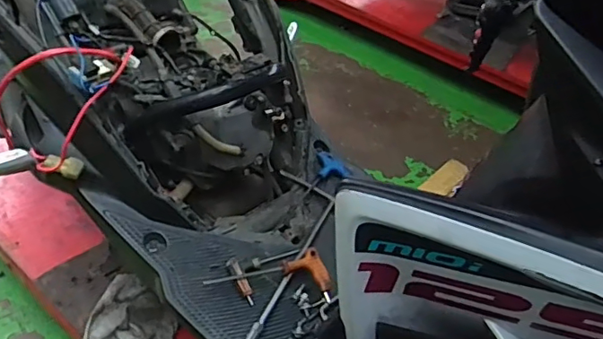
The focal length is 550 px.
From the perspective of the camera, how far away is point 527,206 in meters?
0.41

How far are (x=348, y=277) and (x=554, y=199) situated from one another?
0.561 feet

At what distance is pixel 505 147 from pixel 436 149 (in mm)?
1225

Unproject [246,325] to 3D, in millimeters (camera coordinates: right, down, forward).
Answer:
(-71, 200, 700)

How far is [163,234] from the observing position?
2.463 ft

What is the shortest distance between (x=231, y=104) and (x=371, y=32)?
62.42 inches

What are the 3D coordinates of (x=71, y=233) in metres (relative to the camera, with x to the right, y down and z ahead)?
(-0.486, 0.135, 1.152)

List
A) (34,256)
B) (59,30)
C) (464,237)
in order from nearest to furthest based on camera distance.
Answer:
(464,237), (59,30), (34,256)

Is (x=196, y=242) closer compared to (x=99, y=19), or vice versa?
(x=196, y=242)

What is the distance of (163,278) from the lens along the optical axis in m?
0.71

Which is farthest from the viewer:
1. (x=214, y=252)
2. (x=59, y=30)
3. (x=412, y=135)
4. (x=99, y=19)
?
(x=412, y=135)

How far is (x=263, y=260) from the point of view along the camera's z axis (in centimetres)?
75.8

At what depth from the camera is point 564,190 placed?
13.71 inches

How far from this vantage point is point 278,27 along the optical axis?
35.73 inches

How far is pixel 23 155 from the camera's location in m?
0.72

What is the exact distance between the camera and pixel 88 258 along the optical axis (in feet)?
3.48

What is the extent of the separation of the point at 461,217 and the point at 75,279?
877 mm

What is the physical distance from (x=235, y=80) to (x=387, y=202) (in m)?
0.39

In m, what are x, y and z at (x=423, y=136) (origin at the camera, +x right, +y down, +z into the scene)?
(0.371, -0.100, 1.671)

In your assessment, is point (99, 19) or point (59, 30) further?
point (99, 19)

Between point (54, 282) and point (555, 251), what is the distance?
3.110 feet

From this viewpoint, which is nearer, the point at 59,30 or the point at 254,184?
the point at 59,30

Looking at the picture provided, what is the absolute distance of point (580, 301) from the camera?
1.042ft
